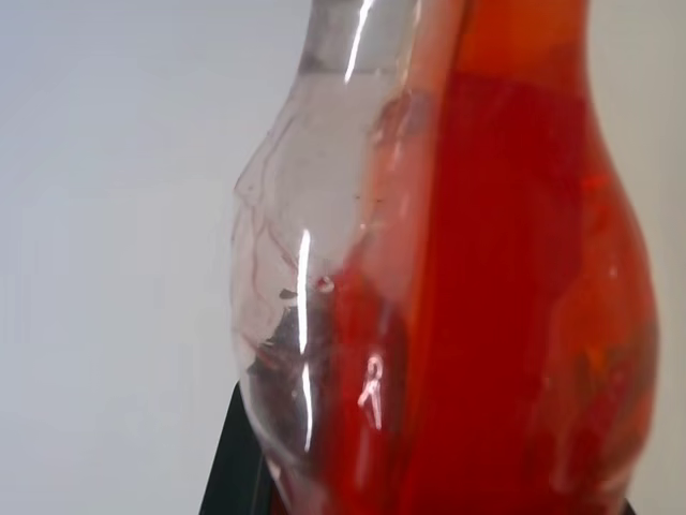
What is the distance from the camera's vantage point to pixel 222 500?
0.198 ft

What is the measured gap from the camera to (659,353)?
0.183 m

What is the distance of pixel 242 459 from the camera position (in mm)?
62

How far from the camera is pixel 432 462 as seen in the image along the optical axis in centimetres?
6.3

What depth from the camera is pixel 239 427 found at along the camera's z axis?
0.214 feet
